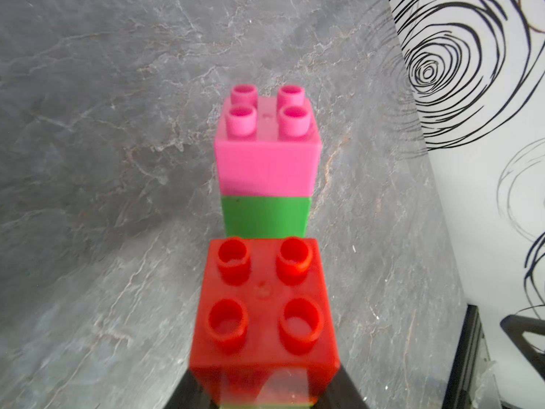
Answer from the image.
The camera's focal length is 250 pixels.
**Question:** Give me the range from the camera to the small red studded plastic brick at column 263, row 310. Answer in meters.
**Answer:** Maybe 0.059 m.

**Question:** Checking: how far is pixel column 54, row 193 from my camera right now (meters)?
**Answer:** Looks like 0.115 m.

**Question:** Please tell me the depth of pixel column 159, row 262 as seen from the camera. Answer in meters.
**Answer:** It's 0.144 m away.

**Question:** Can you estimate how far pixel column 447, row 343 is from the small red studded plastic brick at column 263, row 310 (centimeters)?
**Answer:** Just about 54.2 cm.

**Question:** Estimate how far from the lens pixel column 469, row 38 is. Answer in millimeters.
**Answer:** It's 459 mm away.

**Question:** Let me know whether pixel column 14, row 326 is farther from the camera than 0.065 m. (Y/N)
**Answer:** Y

